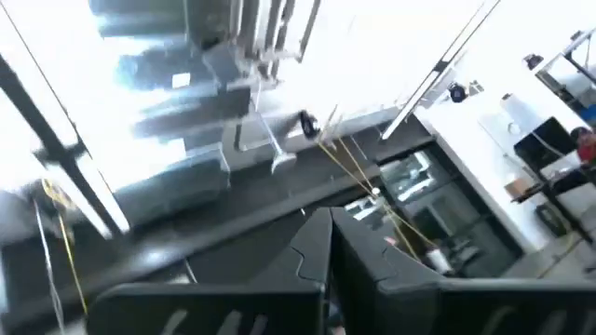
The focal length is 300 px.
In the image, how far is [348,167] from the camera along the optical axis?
4.447 meters

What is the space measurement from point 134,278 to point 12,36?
2545 mm

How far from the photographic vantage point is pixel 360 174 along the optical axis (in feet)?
14.479

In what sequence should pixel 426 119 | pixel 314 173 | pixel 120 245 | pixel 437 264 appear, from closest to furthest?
1. pixel 437 264
2. pixel 120 245
3. pixel 314 173
4. pixel 426 119

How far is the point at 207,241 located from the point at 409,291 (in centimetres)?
375.9

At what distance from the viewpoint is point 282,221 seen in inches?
153.03

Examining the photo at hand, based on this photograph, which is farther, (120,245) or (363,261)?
(120,245)

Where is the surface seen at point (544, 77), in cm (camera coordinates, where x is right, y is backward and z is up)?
(347.4, -430.5, 129.6)

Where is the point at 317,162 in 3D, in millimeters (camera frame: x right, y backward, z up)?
(190, -4370, 70)

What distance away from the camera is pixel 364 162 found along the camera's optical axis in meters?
4.519

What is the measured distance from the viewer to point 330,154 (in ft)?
14.784

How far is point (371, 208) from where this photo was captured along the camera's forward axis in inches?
169.53

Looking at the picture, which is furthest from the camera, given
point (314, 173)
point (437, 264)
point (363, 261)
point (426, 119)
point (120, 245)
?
point (426, 119)

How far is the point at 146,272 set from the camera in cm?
323.2

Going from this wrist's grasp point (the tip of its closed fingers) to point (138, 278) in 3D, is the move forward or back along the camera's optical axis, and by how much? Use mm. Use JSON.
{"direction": "forward", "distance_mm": 3093}

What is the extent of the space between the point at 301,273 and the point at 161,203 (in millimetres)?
3818

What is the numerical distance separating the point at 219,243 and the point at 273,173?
1.152 m

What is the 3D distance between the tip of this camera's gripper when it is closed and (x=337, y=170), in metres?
4.303

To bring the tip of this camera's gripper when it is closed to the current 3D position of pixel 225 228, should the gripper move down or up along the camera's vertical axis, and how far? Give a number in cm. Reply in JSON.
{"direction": "down", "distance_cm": 72.2}

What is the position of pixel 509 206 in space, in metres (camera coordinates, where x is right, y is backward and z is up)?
(3.069, -4.448, -0.581)

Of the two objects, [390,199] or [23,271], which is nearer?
[23,271]

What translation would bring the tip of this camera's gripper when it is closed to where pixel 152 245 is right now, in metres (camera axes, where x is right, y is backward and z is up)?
(-1.723, -3.265, -0.862)

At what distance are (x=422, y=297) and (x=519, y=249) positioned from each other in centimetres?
552.2

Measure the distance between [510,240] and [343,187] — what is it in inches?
105.02

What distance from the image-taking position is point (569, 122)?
4141 millimetres

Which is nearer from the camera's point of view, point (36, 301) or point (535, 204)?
point (36, 301)

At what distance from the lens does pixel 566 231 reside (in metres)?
4.274
